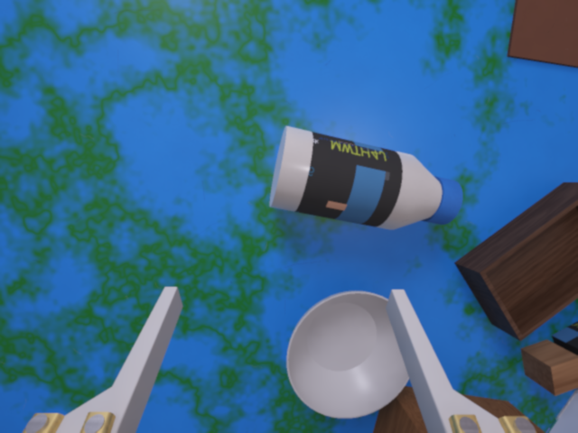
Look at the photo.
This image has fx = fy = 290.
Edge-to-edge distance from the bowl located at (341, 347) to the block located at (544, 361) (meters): 0.113
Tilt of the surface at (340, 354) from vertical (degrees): 90
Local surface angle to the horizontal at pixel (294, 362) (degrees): 57
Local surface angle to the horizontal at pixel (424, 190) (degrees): 27
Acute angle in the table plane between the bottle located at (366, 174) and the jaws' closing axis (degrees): 10
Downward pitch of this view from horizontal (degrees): 81
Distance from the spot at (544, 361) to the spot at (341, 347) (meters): 0.158
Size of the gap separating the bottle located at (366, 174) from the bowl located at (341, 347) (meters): 0.042
